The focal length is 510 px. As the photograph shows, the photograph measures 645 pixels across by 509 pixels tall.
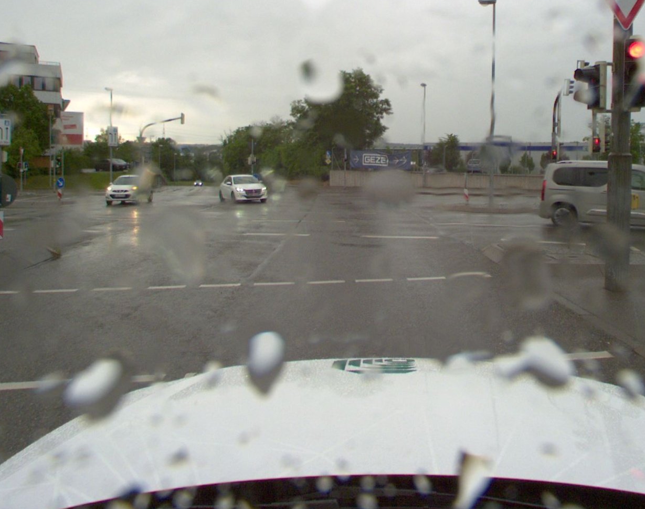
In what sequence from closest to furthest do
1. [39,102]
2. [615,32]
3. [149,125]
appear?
[615,32] < [149,125] < [39,102]

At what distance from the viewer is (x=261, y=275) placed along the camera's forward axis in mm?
7621

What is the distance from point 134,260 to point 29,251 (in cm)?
187

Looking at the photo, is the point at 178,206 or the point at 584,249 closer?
the point at 584,249

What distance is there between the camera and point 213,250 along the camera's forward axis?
404 inches

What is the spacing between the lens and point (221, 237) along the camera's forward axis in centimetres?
1227

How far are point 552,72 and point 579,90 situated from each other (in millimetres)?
416

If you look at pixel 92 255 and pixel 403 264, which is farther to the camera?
pixel 92 255

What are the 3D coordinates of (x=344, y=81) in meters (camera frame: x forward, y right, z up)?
(46.49, 2.17, 16.19)

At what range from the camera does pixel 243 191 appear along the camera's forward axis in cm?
2623

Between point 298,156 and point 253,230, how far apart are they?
192 feet

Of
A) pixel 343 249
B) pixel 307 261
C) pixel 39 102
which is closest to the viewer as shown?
pixel 307 261

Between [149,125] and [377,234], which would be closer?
[377,234]

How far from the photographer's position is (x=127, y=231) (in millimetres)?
14456

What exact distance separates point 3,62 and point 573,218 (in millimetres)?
67690

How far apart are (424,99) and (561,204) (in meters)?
26.4

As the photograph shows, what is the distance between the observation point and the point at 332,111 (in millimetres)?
48298

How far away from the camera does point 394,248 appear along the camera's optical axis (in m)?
9.72

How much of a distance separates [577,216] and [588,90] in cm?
791

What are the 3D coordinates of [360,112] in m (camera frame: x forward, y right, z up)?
(46.59, 3.73, 13.17)

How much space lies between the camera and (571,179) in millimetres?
12931

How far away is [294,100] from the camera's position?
57.0 metres

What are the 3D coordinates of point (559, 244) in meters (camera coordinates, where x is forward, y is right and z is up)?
(10.00, 4.80, 0.20)
